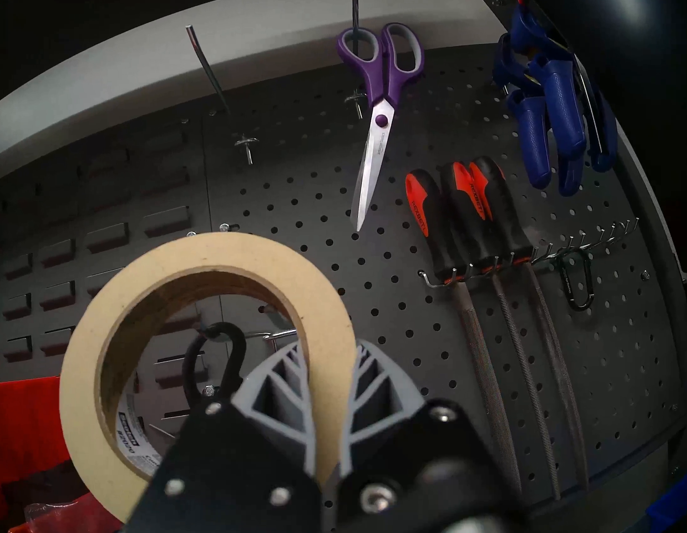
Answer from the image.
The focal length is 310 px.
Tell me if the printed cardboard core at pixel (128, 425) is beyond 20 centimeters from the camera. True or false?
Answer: False
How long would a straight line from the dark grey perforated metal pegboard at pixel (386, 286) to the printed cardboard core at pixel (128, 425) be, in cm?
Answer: 22.3
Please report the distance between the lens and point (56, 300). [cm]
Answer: 28.4
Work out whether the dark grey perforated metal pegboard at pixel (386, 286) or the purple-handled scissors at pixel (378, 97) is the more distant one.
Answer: dark grey perforated metal pegboard
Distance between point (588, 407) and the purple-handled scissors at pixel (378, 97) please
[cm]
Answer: 33.3
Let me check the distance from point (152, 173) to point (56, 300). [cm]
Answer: 17.9
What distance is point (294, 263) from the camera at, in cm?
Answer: 12.3
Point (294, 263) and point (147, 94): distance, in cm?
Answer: 57.7
